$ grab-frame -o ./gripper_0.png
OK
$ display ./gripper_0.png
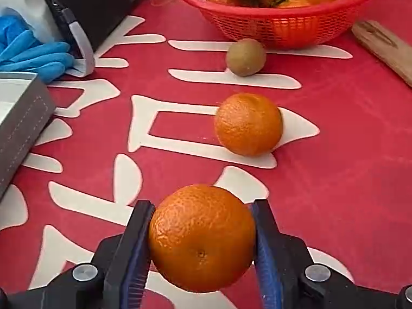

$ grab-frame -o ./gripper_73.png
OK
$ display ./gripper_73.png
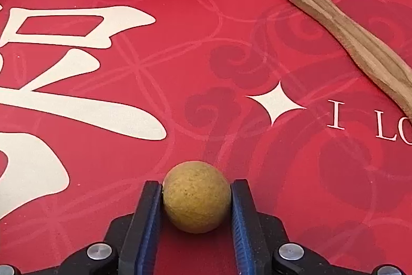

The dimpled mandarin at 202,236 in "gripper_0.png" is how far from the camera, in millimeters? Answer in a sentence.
The scene depth at the dimpled mandarin at 202,236 in "gripper_0.png" is 95 mm.
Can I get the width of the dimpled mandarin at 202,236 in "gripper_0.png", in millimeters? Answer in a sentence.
The true width of the dimpled mandarin at 202,236 in "gripper_0.png" is 33 mm.
